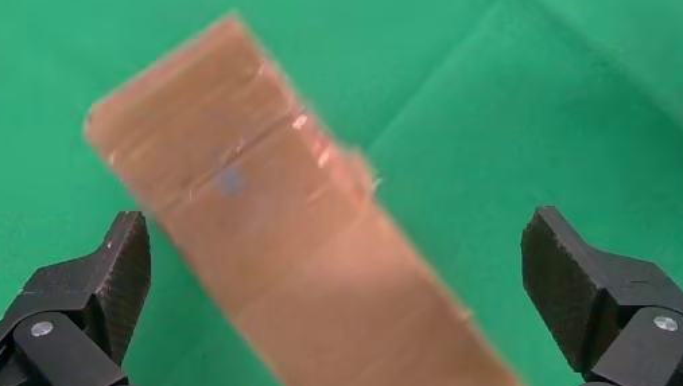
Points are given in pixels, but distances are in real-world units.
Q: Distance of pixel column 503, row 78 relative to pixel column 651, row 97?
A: 11.0 centimeters.
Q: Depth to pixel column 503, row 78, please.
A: 40.2 centimeters.
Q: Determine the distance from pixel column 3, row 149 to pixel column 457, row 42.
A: 29.4 centimeters.
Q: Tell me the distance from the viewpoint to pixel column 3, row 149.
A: 33.4 centimeters.
